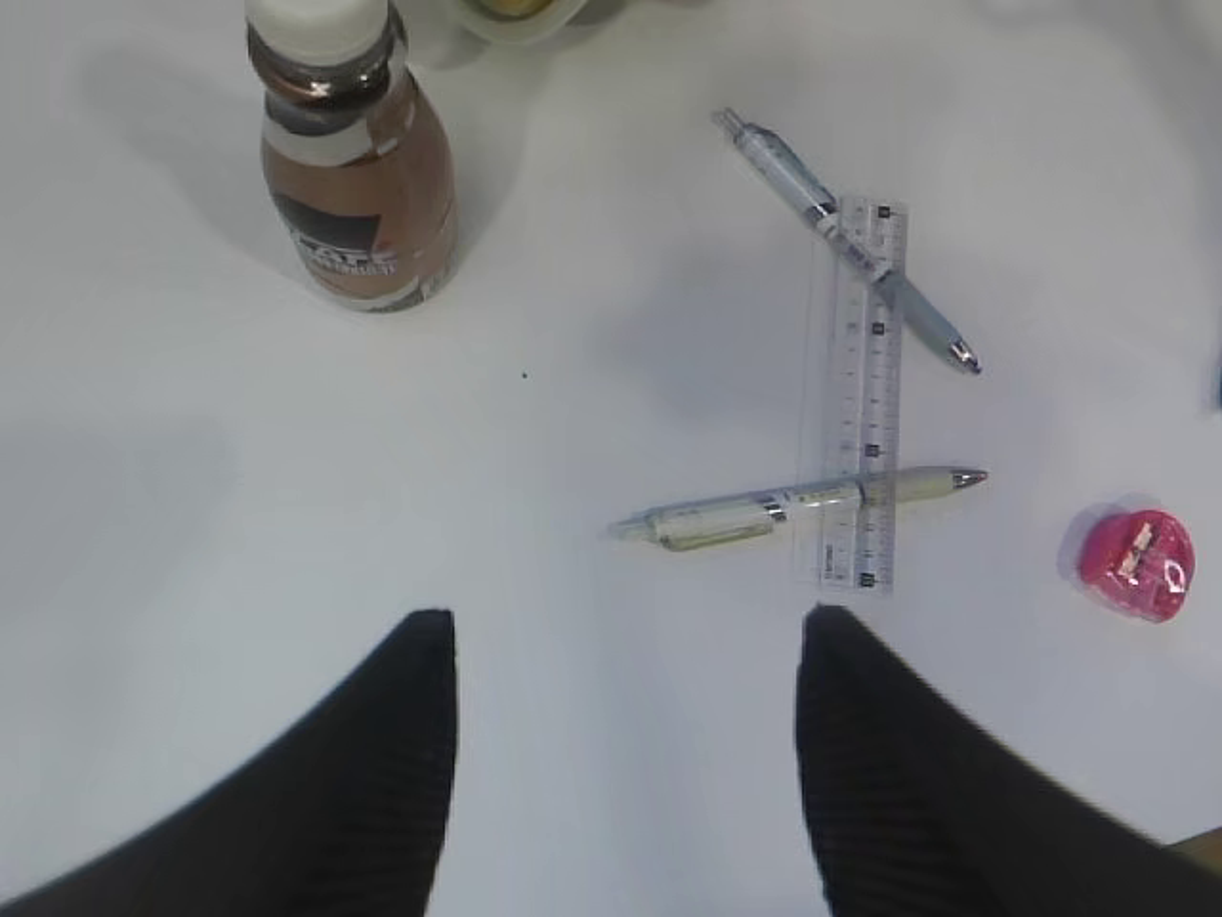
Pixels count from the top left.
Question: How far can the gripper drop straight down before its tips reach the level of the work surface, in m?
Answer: roughly 0.229 m

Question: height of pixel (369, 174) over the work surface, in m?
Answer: roughly 0.103 m

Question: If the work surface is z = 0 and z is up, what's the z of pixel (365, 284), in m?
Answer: roughly 0.038 m

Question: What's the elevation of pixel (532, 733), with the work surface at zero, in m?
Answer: roughly 0.000 m

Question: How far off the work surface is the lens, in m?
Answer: roughly 0.352 m

